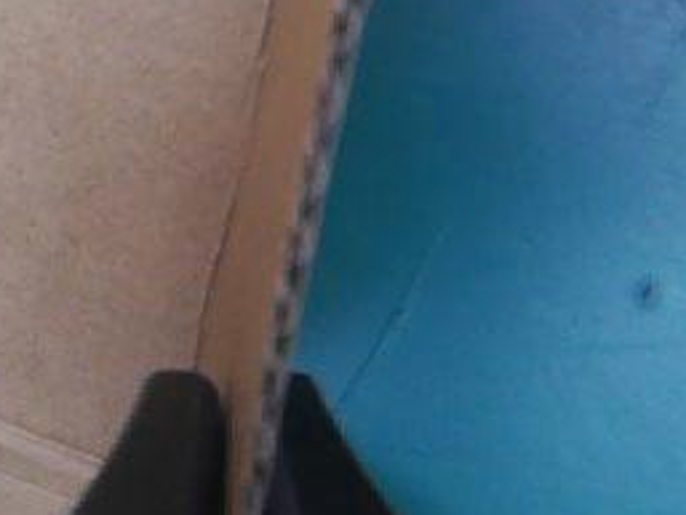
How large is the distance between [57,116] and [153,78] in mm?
16

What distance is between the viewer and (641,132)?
0.194 m

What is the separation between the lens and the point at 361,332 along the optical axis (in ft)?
0.673

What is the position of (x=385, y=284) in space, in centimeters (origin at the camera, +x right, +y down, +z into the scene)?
(0.6, 0.4, 20.3)

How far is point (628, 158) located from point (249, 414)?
0.103 meters

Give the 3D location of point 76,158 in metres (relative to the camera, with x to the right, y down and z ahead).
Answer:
(-0.041, -0.015, 0.201)

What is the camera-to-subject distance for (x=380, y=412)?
20.8cm

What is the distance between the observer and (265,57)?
18.9cm

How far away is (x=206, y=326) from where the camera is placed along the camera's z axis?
0.646ft

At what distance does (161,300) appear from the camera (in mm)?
206

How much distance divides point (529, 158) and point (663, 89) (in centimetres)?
2.1

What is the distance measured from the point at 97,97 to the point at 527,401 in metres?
0.080

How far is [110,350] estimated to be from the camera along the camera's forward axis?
209mm

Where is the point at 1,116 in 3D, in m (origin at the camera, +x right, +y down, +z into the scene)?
(-0.053, -0.022, 0.200)

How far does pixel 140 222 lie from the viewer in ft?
0.665

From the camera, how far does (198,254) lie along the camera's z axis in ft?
0.667
